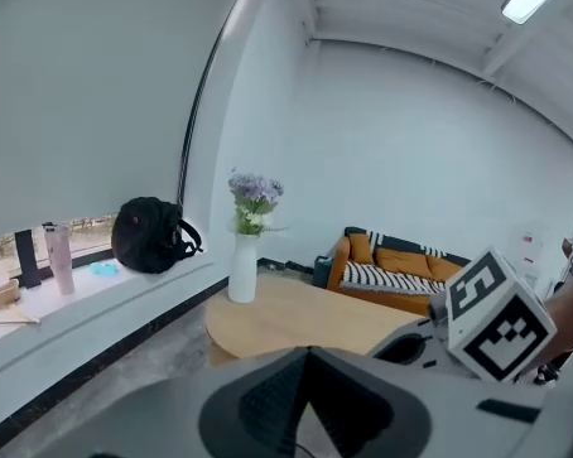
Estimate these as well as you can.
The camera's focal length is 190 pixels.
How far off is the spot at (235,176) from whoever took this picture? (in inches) 20.5
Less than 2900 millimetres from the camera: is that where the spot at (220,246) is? yep
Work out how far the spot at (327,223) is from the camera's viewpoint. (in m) 1.975
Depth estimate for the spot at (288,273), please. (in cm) 205.6
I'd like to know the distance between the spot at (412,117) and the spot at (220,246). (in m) 2.149
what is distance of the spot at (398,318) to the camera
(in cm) 63.8
